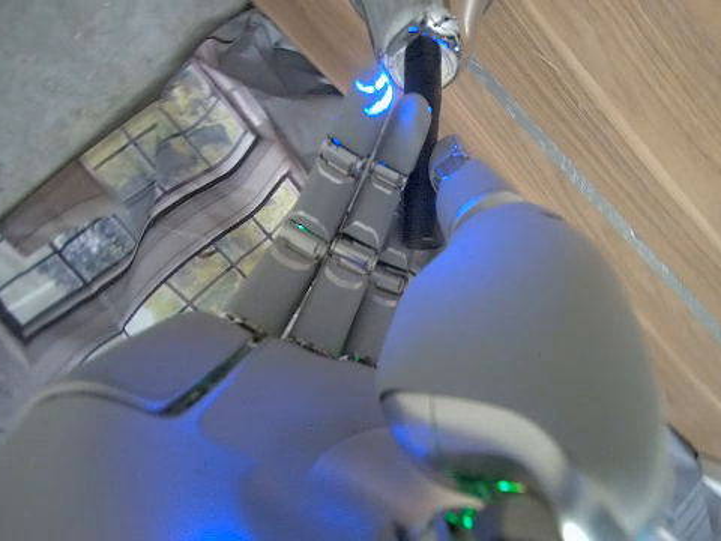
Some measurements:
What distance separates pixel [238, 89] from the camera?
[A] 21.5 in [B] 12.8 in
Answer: A
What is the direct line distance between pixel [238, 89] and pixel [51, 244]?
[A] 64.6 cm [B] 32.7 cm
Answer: B
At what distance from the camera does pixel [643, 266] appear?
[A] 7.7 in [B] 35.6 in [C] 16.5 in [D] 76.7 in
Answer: C
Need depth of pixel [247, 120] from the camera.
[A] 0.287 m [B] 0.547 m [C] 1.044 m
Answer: B
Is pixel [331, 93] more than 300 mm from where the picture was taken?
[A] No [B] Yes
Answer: B
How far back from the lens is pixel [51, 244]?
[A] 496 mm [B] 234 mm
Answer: A
